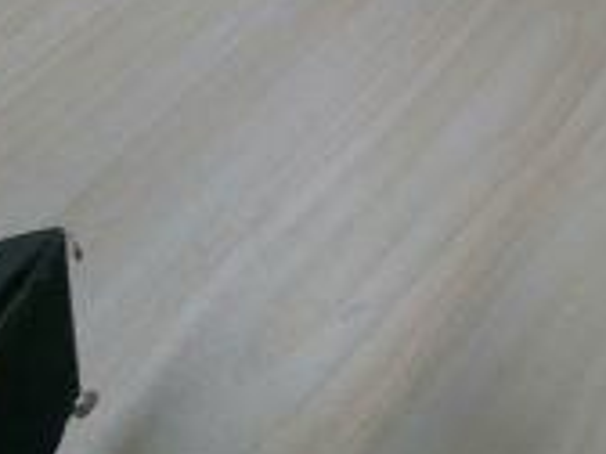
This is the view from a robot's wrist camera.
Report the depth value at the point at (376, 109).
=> About 5.9 in.
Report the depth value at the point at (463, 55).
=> About 6.2 in.
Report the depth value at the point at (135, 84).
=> About 5.9 in.
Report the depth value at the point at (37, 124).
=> About 5.7 in.
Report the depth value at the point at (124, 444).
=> About 4.6 in.
